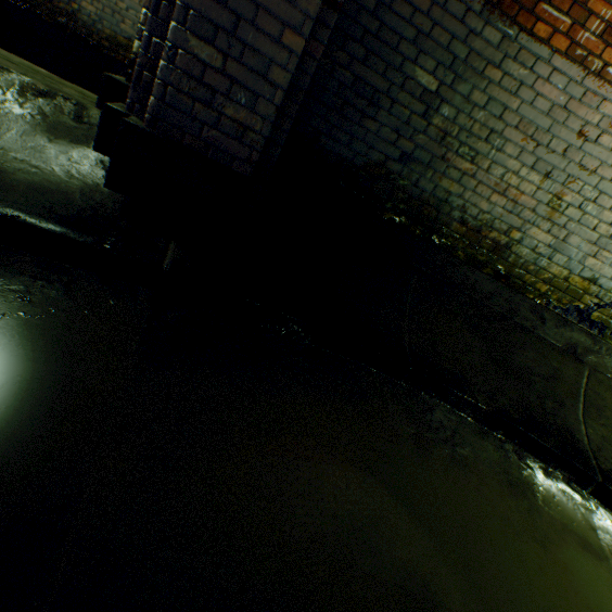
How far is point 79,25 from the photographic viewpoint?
5948 mm

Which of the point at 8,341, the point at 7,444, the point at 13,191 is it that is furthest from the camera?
the point at 13,191

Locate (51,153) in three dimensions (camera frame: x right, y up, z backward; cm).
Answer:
(-143, 85, -200)

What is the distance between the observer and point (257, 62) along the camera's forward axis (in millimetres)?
1981

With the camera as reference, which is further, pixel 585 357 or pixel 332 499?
pixel 585 357

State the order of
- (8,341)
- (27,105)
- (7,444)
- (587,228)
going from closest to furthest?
(7,444)
(8,341)
(27,105)
(587,228)

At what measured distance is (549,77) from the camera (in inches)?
105

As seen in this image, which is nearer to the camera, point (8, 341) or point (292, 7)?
point (8, 341)

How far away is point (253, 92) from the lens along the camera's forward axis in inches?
80.6

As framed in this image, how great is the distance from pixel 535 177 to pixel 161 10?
300 cm

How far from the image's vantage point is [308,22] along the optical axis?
194 cm

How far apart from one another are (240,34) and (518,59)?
2.17 m

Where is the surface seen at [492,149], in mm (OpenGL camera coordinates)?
(1577, 1317, -2901)

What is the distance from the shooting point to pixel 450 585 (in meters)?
1.04

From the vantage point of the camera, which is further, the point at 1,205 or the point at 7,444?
the point at 1,205

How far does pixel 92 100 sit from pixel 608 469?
4.30 m

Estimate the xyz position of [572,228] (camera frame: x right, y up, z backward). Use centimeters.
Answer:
(233, 67, -298)

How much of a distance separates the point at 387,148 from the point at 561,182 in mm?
1505

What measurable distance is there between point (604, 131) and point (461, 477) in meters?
2.99

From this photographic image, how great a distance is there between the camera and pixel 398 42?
8.54 ft

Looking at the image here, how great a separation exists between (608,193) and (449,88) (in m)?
1.60

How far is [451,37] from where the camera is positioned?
2.60m

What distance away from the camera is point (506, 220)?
10.1ft
